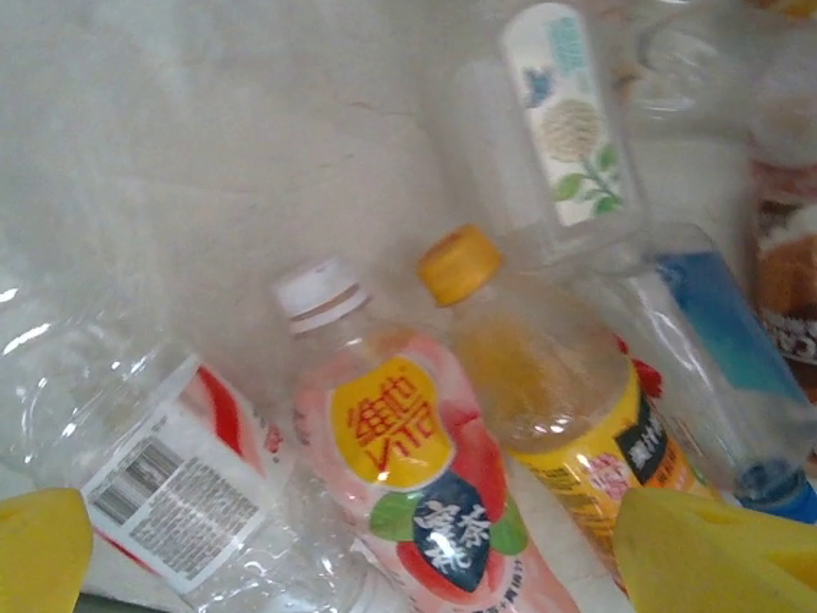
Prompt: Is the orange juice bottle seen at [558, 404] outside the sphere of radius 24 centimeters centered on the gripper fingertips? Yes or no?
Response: no

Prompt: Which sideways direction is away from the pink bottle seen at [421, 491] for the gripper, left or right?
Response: left

